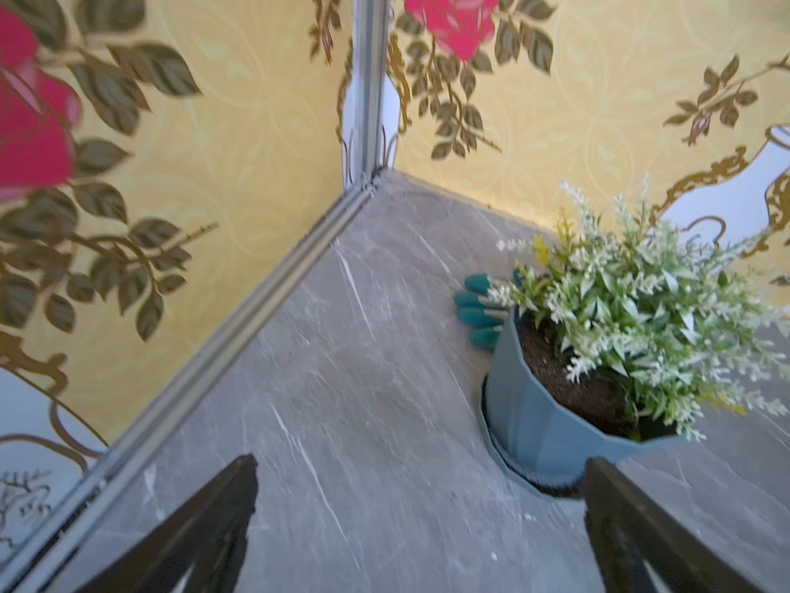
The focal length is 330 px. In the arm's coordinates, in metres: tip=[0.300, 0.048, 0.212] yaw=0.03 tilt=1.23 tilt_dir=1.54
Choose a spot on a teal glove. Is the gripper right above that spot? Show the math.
Teal glove: pixel (476, 314)
Where the gripper would land: (370, 563)
Error right in the image ≈ 0.103 m
Error up in the image ≈ 0.213 m
Image right, in the arm's axes = (cos(yaw), sin(yaw)) = (cos(0.03), sin(0.03)) = (1.000, 0.030)
Image up, in the arm's axes = (-sin(yaw), cos(yaw)) = (-0.030, 1.000)
Move = error right * image right + error up * image up = 0.103 * (1.000, 0.030) + 0.213 * (-0.030, 1.000) = (0.097, 0.216) m
Goal = tip + move = (0.300, 0.048) + (0.097, 0.216) = (0.397, 0.264) m
Distance to move = sqrt(0.097^2 + 0.216^2) = 0.237 m
Lined up (within 0.02 m)? 0.237 >= 0.02, so no
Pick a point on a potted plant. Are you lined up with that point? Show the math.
Potted plant: pixel (532, 410)
Where the gripper would land: (370, 563)
Error right in the image ≈ 0.097 m
Error up in the image ≈ 0.068 m
Image right, in the arm's axes = (cos(yaw), sin(yaw)) = (cos(0.03), sin(0.03)) = (1.000, 0.030)
Image up, in the arm's axes = (-sin(yaw), cos(yaw)) = (-0.030, 1.000)
Move = error right * image right + error up * image up = 0.097 * (1.000, 0.030) + 0.068 * (-0.030, 1.000) = (0.095, 0.071) m
Goal = tip + move = (0.300, 0.048) + (0.095, 0.071) = (0.395, 0.119) m
Distance to move = sqrt(0.095^2 + 0.071^2) = 0.119 m
Lined up (within 0.02 m)? 0.119 >= 0.02, so no
